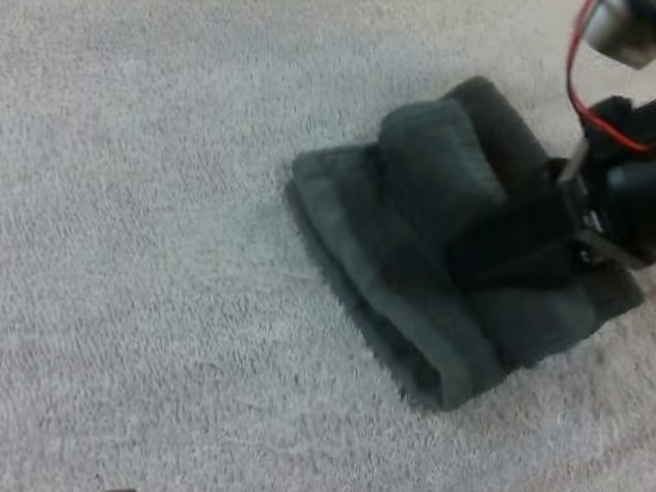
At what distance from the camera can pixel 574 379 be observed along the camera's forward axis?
0.41 meters

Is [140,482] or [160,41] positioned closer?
[140,482]

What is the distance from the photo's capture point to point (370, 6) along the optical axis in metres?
0.47

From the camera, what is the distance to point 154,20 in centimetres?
40.8

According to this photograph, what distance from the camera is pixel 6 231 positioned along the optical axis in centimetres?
33.8

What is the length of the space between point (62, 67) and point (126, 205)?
69 mm

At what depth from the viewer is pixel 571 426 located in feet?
1.30

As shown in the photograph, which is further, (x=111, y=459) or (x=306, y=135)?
(x=306, y=135)

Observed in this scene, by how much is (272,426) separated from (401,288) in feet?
0.27

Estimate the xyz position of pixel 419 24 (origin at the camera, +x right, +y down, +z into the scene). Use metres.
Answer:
(0.051, -0.122, 0.476)

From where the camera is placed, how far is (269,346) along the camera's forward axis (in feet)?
1.17

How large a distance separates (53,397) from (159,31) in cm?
17.9

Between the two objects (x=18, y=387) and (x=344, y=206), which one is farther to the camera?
(x=344, y=206)

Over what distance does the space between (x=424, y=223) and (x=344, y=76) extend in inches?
3.76

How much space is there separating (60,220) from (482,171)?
7.41 inches

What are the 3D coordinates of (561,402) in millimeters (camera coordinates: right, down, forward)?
(111, 75, 399)

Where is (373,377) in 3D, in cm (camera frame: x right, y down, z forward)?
(2.0, 5.7, 36.7)

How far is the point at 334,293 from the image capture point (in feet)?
1.24

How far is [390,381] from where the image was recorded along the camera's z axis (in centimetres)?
36.9

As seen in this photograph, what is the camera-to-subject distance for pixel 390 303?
37.1 centimetres

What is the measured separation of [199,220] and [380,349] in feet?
0.31
